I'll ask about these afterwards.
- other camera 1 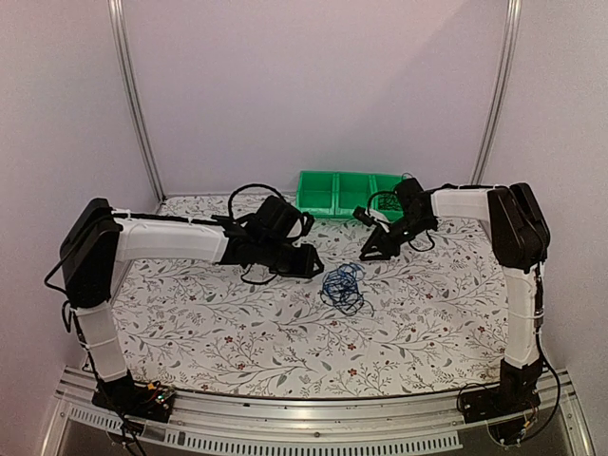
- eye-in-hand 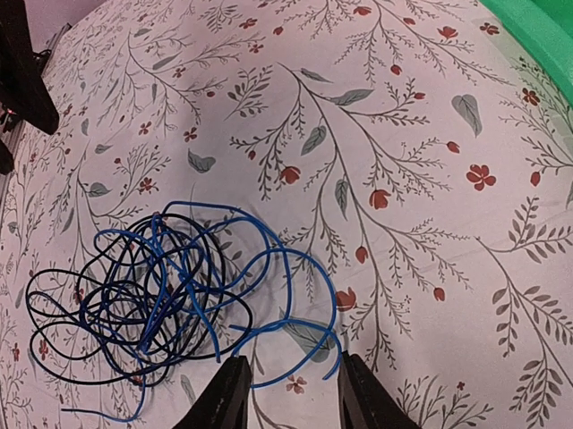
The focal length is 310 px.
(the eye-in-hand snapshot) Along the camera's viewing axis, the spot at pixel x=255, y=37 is 23 cm out.
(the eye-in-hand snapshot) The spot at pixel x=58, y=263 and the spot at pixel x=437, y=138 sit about 30 cm from each other.
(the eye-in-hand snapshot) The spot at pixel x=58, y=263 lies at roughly 21 cm from the camera.
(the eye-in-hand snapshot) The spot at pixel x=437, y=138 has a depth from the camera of 16 cm.
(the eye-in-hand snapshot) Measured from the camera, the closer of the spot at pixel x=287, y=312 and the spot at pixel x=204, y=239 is the spot at pixel x=287, y=312.
